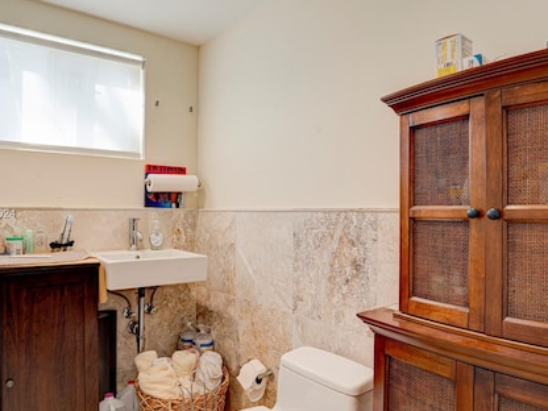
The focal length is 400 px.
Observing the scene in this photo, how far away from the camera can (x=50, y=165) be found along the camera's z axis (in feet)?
8.10

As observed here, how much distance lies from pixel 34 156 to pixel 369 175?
2006 mm

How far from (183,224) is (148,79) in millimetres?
1066

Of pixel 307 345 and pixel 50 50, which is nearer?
pixel 307 345

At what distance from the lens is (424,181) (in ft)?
4.04

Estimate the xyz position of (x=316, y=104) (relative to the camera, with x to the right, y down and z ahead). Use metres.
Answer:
(0.22, -0.52, 2.06)

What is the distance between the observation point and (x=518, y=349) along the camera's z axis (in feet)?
3.14

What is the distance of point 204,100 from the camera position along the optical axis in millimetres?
2997

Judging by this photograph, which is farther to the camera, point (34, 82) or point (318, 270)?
point (34, 82)

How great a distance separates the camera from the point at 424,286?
1213mm

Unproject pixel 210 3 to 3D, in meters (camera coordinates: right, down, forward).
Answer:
(-0.39, -1.23, 2.44)

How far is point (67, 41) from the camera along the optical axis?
8.41 feet

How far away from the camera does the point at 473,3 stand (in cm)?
145

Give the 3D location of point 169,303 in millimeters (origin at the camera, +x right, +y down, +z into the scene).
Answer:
(-756, 709, 2839)

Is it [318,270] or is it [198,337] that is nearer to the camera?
[318,270]

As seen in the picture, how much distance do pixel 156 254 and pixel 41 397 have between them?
3.31 ft

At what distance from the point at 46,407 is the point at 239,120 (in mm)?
1937

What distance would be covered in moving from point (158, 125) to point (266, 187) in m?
1.06

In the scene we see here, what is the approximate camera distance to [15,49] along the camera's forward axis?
2422mm

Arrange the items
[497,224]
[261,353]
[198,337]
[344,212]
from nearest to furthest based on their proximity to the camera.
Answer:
[497,224], [344,212], [261,353], [198,337]

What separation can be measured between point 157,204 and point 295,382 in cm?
164

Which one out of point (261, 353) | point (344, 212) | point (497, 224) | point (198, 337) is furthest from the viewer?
point (198, 337)

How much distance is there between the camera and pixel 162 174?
9.15ft
